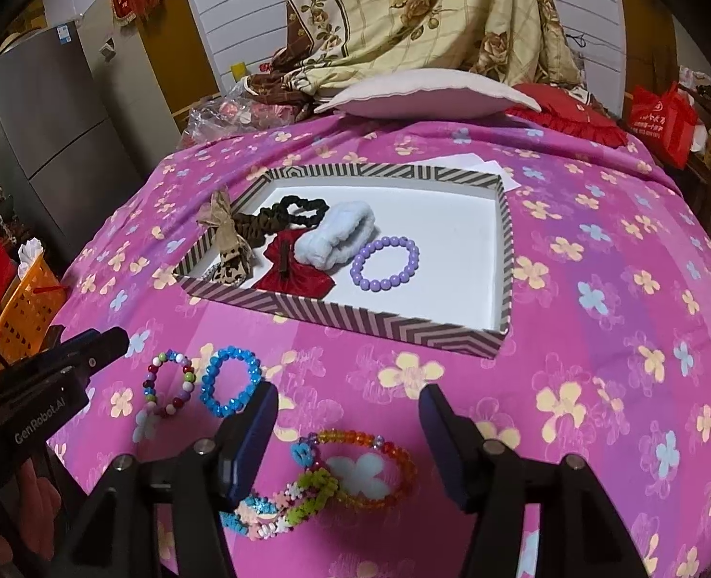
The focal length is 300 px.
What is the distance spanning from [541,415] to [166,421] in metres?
0.307

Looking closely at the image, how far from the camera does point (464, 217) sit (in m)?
0.313

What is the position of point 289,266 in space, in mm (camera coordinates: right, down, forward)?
(-64, -22, 282)

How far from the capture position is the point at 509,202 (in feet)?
1.086

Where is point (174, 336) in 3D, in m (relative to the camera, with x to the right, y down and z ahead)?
(-0.195, 0.048, 0.271)

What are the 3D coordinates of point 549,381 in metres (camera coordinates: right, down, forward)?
(0.147, 0.066, 0.179)

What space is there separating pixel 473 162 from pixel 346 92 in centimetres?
28.3

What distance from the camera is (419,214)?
0.328 meters

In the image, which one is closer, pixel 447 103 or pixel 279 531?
pixel 279 531

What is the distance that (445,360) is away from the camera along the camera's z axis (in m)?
0.209

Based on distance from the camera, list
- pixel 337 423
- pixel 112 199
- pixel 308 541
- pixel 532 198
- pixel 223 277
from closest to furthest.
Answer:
pixel 308 541 < pixel 337 423 < pixel 223 277 < pixel 532 198 < pixel 112 199

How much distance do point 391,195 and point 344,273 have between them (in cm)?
14.3

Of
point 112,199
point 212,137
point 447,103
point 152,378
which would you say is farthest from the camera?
point 112,199

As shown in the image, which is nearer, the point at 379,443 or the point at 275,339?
the point at 379,443

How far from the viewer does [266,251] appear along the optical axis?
316 mm

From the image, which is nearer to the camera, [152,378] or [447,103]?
[152,378]

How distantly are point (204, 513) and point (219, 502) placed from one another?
1.3cm

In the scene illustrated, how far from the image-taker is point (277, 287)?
0.266m

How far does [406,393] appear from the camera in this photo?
0.197 metres

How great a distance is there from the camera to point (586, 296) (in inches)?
8.67

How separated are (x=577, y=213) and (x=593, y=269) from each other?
11.1 centimetres

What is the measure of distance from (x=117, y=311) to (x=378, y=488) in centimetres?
41.2

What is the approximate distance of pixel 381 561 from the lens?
120 mm
